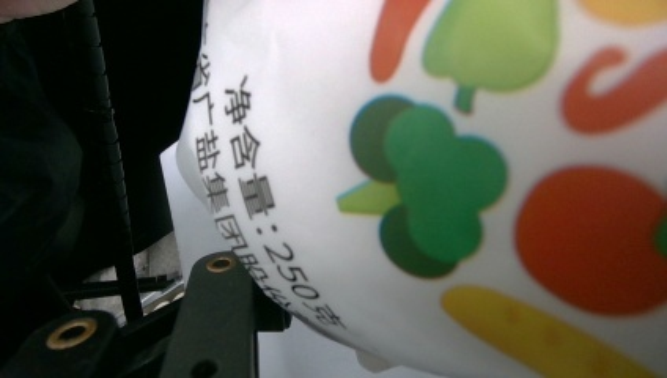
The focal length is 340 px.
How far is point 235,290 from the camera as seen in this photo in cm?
8.5

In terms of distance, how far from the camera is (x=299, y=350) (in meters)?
0.151

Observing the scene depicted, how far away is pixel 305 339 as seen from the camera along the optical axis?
15.3 cm

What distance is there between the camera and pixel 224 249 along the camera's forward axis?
21.5 centimetres

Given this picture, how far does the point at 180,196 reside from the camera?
0.275m

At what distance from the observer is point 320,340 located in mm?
150

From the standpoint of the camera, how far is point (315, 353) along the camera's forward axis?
14.7 centimetres

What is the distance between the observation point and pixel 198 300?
0.080 m

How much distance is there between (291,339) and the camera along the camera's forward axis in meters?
0.156
